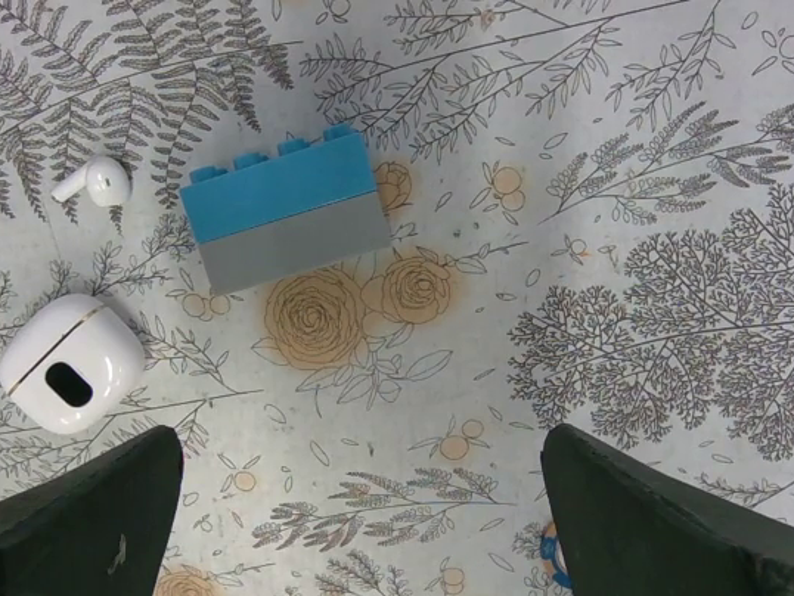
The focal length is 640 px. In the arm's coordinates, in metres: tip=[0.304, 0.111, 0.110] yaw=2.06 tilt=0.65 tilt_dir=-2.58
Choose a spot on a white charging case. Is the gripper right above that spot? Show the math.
White charging case: at (74, 360)
Spot straight below the gripper: (380, 345)
Error right in the picture: about -0.114 m
Error up in the picture: about -0.001 m
Picture right, in the arm's axes = (cos(yaw), sin(yaw)) = (cos(2.06), sin(2.06)) = (-0.470, 0.883)
Picture up, in the arm's axes = (-sin(yaw), cos(yaw)) = (-0.883, -0.470)
Move = error right * picture right + error up * picture up = -0.114 * (-0.470, 0.883) + (-0.001) * (-0.883, -0.470) = (0.054, -0.100) m
Target = tip + move = (0.304, 0.111) + (0.054, -0.100) = (0.358, 0.011) m
Length of the move = sqrt(0.054^2 + (-0.100)^2) = 0.114 m
Lined up (within 0.02 m)? 0.114 >= 0.02, so no
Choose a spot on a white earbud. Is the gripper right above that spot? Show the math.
White earbud: at (99, 176)
Spot straight below the gripper: (380, 345)
Error right in the picture: about -0.105 m
Error up in the picture: about 0.066 m
Picture right, in the arm's axes = (cos(yaw), sin(yaw)) = (cos(2.06), sin(2.06)) = (-0.470, 0.883)
Picture up, in the arm's axes = (-sin(yaw), cos(yaw)) = (-0.883, -0.470)
Move = error right * picture right + error up * picture up = -0.105 * (-0.470, 0.883) + 0.066 * (-0.883, -0.470) = (-0.009, -0.124) m
Target = tip + move = (0.304, 0.111) + (-0.009, -0.124) = (0.295, -0.013) m
Length of the move = sqrt((-0.009)^2 + (-0.124)^2) = 0.124 m
Lined up (within 0.02 m)? 0.124 >= 0.02, so no
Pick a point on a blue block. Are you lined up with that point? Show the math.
Blue block: at (318, 176)
Spot straight below the gripper: (380, 345)
Error right in the picture: about -0.019 m
Error up in the picture: about 0.064 m
Picture right, in the arm's axes = (cos(yaw), sin(yaw)) = (cos(2.06), sin(2.06)) = (-0.470, 0.883)
Picture up, in the arm's axes = (-sin(yaw), cos(yaw)) = (-0.883, -0.470)
Move = error right * picture right + error up * picture up = -0.019 * (-0.470, 0.883) + 0.064 * (-0.883, -0.470) = (-0.048, -0.047) m
Target = tip + move = (0.304, 0.111) + (-0.048, -0.047) = (0.256, 0.064) m
Length of the move = sqrt((-0.048)^2 + (-0.047)^2) = 0.067 m
Lined up (within 0.02 m)? 0.067 >= 0.02, so no
